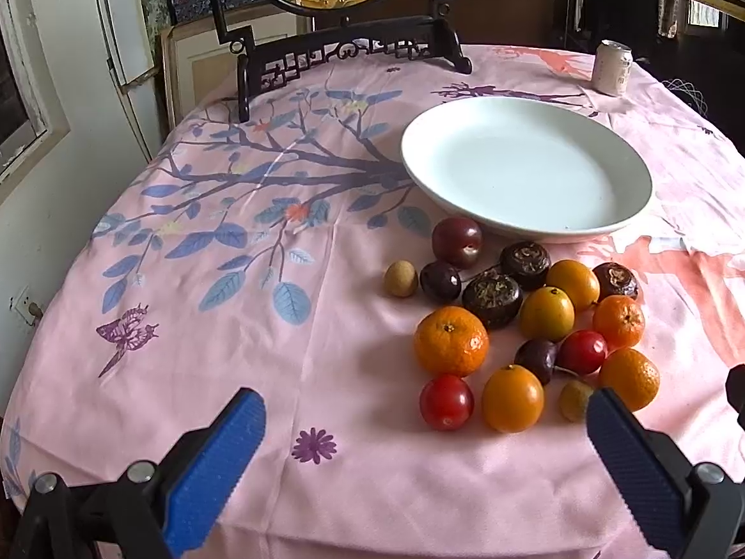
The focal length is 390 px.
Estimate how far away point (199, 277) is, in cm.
29.8
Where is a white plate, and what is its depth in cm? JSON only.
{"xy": [536, 170], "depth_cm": 38.4}
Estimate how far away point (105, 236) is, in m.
0.330
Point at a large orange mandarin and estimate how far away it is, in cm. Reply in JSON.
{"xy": [628, 372], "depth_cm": 20.2}
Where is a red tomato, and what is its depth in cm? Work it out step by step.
Position in the image: (447, 398)
Edge pixels: (419, 402), (473, 402)
Span in the image = 473 - 419 = 54 px
Actual span ≈ 3.0 cm
Depth = focal length · actual span / span in the image = 390 · 3.0 / 54 = 21.7 cm
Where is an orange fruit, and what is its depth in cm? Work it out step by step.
Position in the image: (450, 340)
Edge pixels: (414, 338), (488, 344)
Span in the image = √((488 - 414)² + (344 - 338)²) = 74 px
Actual span ≈ 4.5 cm
Depth = focal length · actual span / span in the image = 390 · 4.5 / 74 = 23.7 cm
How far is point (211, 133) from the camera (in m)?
0.488
